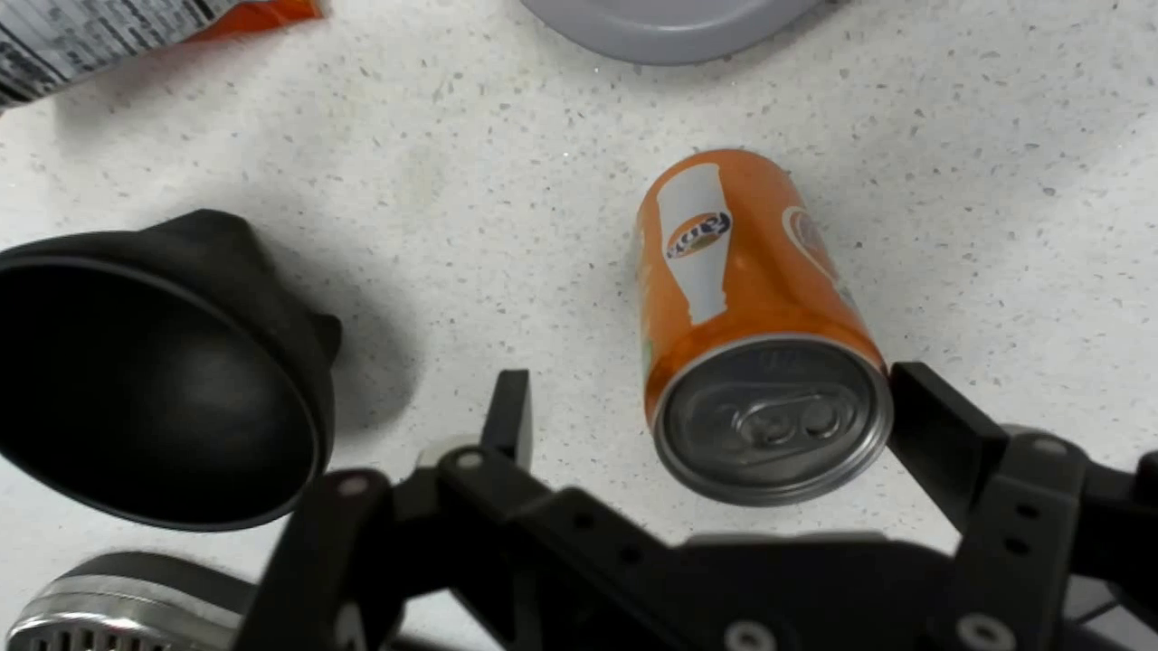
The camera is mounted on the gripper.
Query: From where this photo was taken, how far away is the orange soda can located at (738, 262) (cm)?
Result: Roughly 15.8 centimetres from the viewpoint.
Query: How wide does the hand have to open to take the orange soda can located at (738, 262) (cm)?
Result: Close to 5.1 centimetres.
